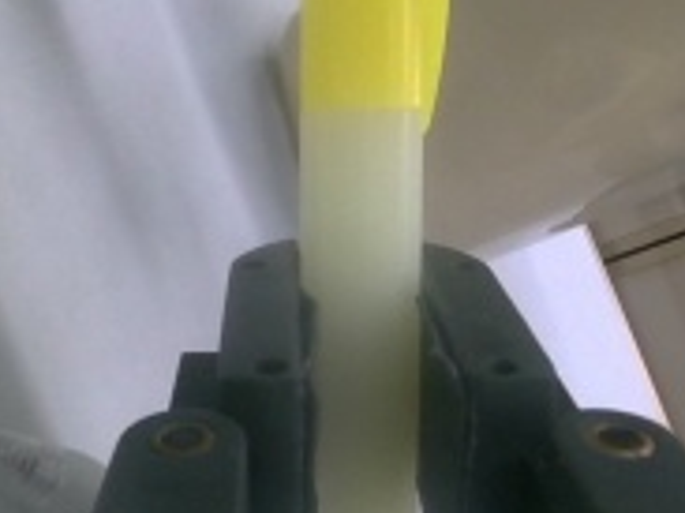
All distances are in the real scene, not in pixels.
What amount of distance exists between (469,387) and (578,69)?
12.2cm

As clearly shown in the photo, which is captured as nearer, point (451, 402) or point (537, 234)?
point (451, 402)

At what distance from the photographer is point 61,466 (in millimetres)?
124

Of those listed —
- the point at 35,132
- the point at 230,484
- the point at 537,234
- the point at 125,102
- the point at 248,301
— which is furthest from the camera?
the point at 537,234

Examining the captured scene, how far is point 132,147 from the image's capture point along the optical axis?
0.565 feet

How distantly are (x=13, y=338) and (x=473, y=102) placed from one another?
0.378 ft

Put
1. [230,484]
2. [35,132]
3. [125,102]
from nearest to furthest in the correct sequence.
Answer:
1. [230,484]
2. [35,132]
3. [125,102]

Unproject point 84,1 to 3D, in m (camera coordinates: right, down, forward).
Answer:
(-0.057, -0.056, 0.177)

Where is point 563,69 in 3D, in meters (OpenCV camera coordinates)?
(0.047, -0.041, 0.180)

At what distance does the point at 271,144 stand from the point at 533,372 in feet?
0.499

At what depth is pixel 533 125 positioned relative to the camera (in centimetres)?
18.5

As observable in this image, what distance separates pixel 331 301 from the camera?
9.1 centimetres

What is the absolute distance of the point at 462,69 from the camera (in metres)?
0.192

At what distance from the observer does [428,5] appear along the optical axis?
9.2 centimetres

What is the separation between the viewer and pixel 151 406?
0.150 m

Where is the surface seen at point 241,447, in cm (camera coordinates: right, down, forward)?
(-0.9, 1.6, 6.9)

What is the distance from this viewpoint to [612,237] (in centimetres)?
154.9

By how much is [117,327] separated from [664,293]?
150.1 centimetres

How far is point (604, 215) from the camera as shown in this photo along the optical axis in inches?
8.42

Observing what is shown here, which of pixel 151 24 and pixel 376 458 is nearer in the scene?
pixel 376 458

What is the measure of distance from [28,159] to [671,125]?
5.14 inches

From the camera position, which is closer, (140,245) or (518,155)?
(140,245)

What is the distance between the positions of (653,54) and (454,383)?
0.120 metres
